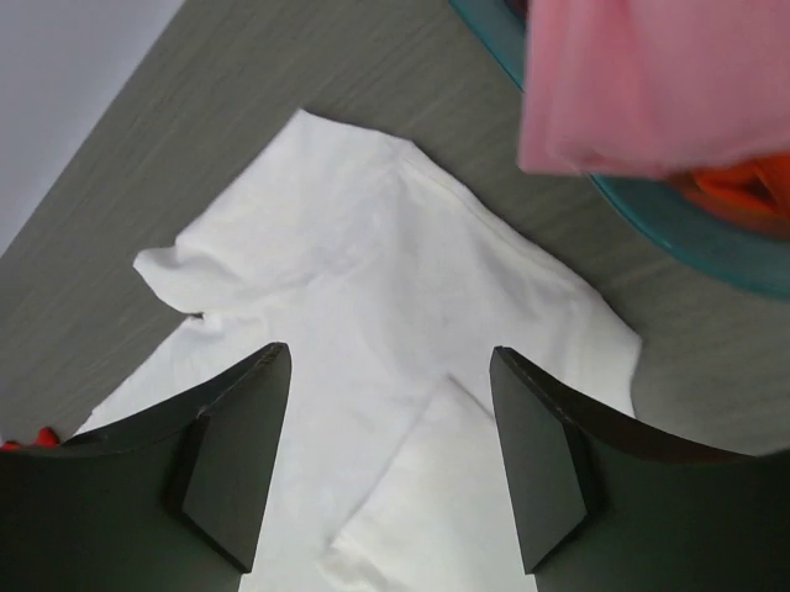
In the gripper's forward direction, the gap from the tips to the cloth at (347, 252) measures 13.7 cm.
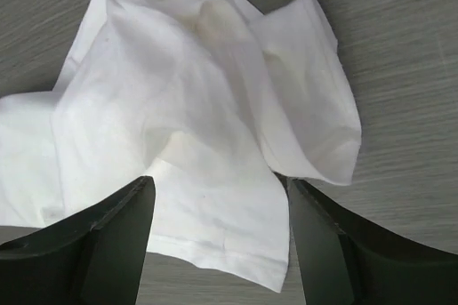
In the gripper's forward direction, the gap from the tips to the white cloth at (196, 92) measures 5.8 cm.
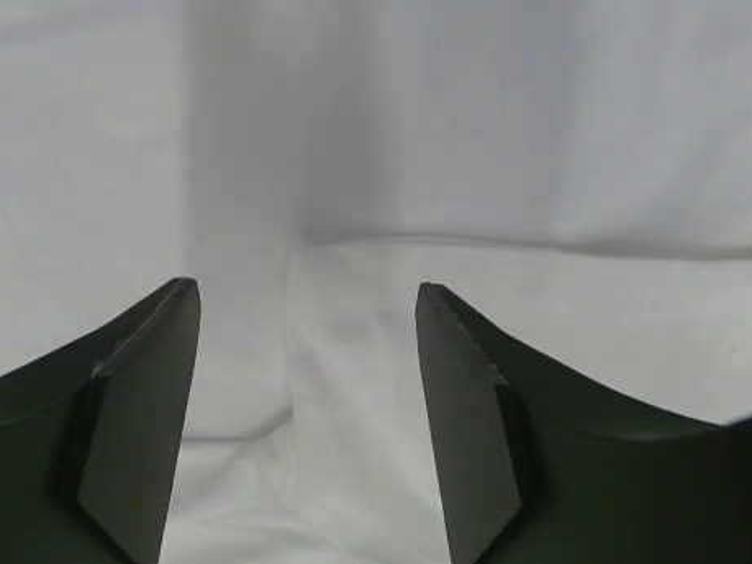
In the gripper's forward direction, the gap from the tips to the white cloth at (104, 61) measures 7.6 cm.
